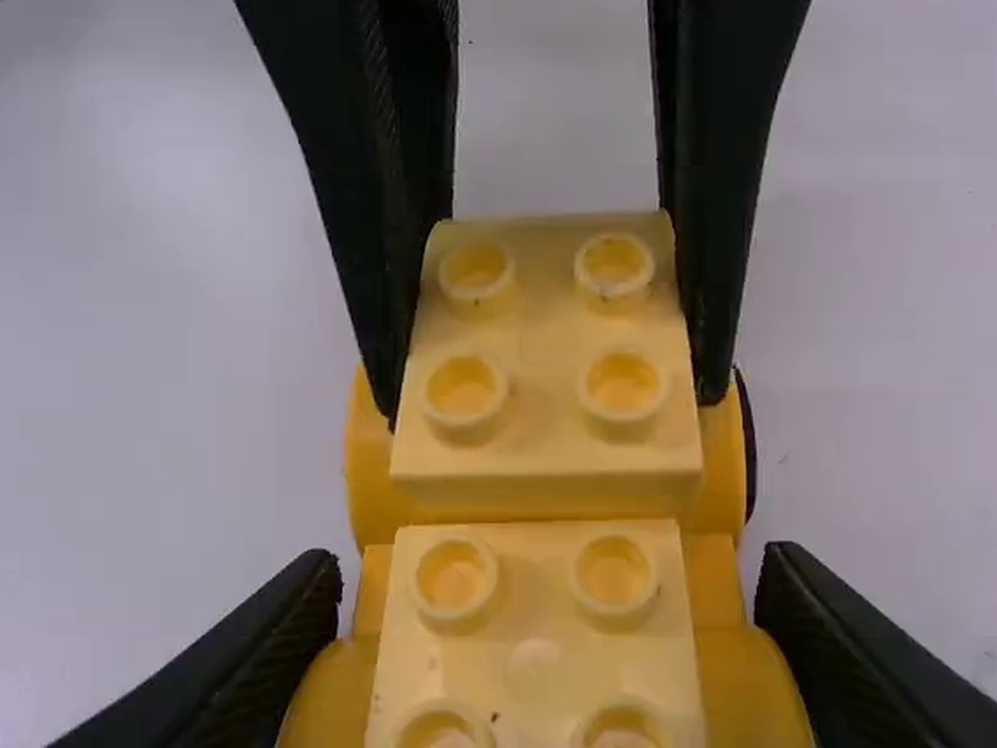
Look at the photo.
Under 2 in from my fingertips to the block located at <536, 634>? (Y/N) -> Y.
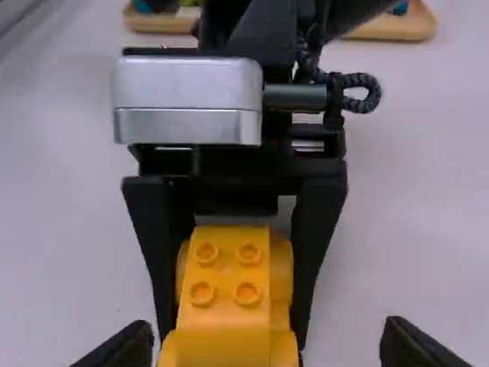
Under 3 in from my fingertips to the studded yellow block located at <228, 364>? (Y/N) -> Y.
